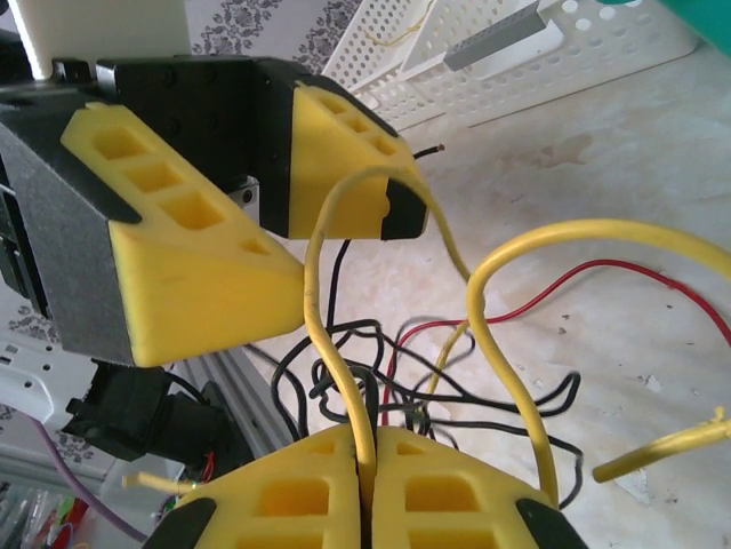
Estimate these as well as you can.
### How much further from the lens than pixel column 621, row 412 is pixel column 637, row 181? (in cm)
Looks like 5.3 cm.

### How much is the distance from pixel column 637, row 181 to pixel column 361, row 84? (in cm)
It comes to 30.2 cm.

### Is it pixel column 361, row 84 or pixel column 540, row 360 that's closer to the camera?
Pixel column 540, row 360.

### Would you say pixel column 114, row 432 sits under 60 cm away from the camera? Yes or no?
yes

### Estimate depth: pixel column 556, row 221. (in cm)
I'd say 28.7 cm.

